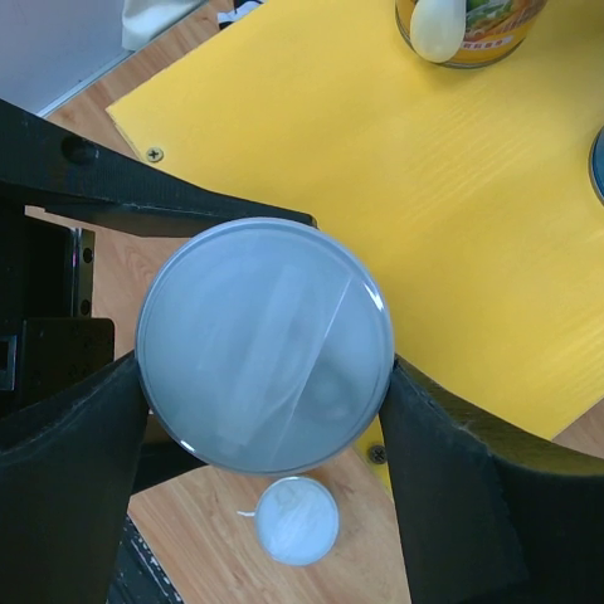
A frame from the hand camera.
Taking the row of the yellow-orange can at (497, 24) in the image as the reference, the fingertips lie below it.
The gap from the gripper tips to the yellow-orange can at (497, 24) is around 17.0 cm.
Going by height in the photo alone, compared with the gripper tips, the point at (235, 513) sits lower.
